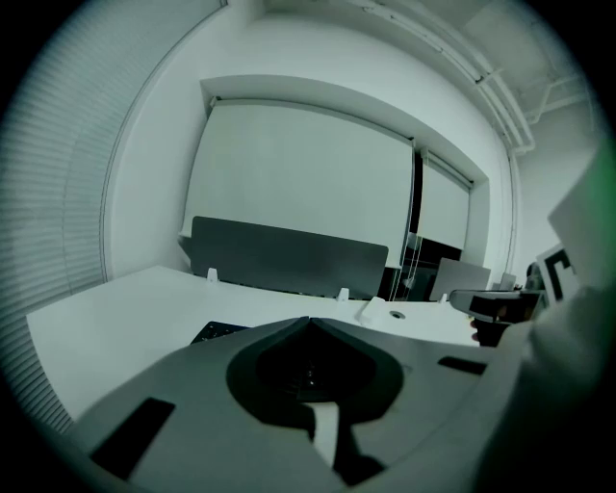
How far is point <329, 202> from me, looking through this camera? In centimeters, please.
Approximately 70.2 centimeters.
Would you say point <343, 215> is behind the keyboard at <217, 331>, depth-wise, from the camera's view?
Yes.
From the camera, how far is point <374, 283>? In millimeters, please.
Approximately 566 millimeters.
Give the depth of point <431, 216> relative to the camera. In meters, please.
Approximately 0.833 meters.
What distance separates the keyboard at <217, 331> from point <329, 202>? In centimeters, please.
Approximately 67.2 centimeters.
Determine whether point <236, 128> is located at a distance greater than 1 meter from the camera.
No.
